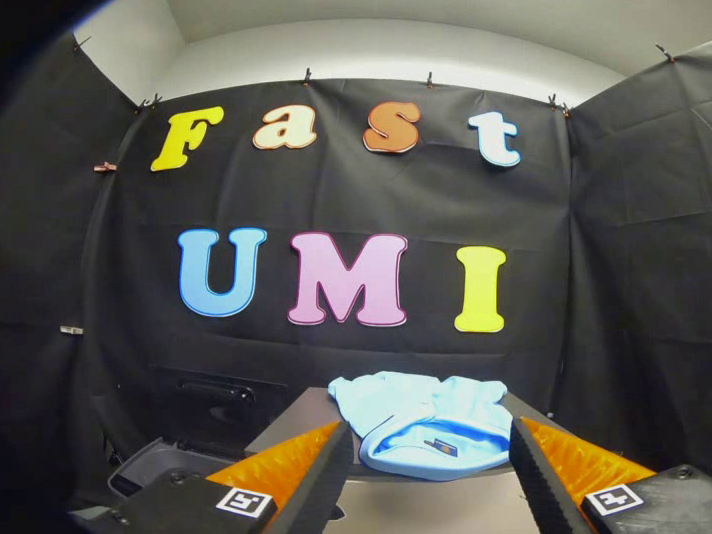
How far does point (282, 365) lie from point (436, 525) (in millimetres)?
779

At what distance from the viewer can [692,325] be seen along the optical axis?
1.420 feet

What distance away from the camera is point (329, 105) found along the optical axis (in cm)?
110.7

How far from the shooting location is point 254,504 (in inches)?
2.53

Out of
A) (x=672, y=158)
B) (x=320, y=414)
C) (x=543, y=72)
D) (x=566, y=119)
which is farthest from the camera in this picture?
(x=543, y=72)

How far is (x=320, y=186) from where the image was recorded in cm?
104.4

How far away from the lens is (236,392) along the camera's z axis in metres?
0.62

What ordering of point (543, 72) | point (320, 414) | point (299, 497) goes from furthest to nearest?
point (543, 72) → point (320, 414) → point (299, 497)

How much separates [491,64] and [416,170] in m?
0.81

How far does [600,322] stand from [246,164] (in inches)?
51.52

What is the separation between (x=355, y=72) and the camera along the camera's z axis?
1156 mm

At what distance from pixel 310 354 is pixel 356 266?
1.093ft

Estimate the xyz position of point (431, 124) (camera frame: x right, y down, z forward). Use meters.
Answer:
(0.240, -0.593, 1.056)

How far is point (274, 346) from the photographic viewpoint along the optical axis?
95.8 cm

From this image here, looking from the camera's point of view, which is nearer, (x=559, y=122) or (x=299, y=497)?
(x=299, y=497)

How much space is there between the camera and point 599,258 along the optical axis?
78.8 cm

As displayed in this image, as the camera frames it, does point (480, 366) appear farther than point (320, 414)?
Yes

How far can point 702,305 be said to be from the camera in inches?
16.19

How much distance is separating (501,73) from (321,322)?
4.576 feet

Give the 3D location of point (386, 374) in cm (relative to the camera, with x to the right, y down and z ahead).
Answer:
(4.8, 21.8, 55.3)

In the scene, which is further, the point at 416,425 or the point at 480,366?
the point at 480,366

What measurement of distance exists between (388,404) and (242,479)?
380 mm

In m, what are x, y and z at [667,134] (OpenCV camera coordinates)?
(0.781, -0.444, 0.499)
